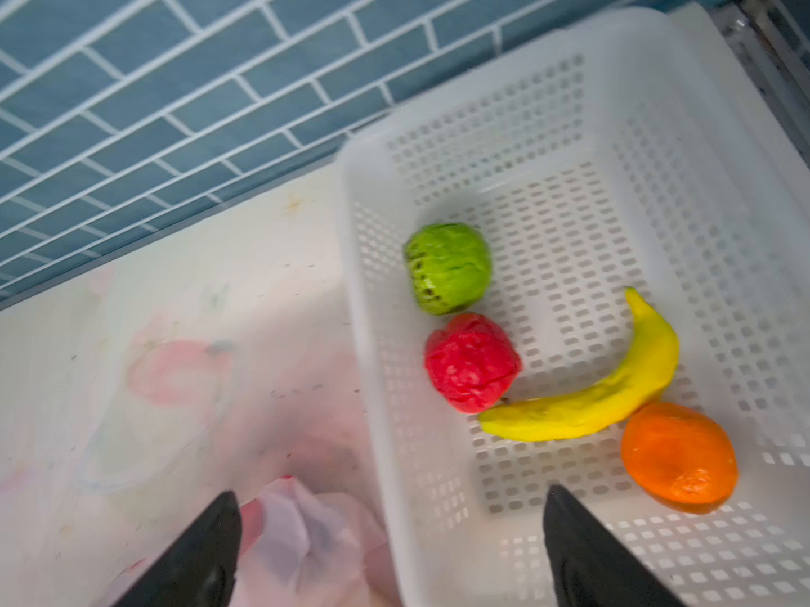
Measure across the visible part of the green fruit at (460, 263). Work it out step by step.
Physical size ≈ 7.2 cm
Opposite edges: (409, 277), (490, 256)
Size in the image = √((490 − 409)² + (277 − 256)²) = 84 px
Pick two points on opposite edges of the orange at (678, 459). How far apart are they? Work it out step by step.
Physical size ≈ 5.8 cm
Opposite edges: (658, 500), (701, 414)
Size in the image = √((701 − 658)² + (500 − 414)²) = 96 px
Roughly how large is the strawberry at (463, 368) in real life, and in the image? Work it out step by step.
Physical size ≈ 6.5 cm
Opposite edges: (440, 392), (501, 331)
Size in the image = √((501 − 440)² + (392 − 331)²) = 86 px
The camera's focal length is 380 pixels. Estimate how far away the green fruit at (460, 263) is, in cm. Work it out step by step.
Distance = focal length × physical size / size in the image = 380 × 7.2 / 84 = 32.6 cm
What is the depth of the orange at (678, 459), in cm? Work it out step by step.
Distance = focal length × physical size / size in the image = 380 × 5.8 / 96 = 23.0 cm
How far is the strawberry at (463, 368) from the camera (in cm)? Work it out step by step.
Distance = focal length × physical size / size in the image = 380 × 6.5 / 86 = 28.7 cm
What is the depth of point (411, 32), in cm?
37.5
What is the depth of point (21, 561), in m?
0.484
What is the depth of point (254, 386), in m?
0.428
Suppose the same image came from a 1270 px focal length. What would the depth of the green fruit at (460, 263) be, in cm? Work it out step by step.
Distance = focal length × physical size / size in the image = 1270 × 7.2 / 84 = 108.9 cm
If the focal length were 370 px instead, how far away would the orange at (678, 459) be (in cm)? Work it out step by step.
Distance = focal length × physical size / size in the image = 370 × 5.8 / 96 = 22.4 cm
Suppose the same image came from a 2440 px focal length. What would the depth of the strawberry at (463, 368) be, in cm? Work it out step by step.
Distance = focal length × physical size / size in the image = 2440 × 6.5 / 86 = 184.4 cm
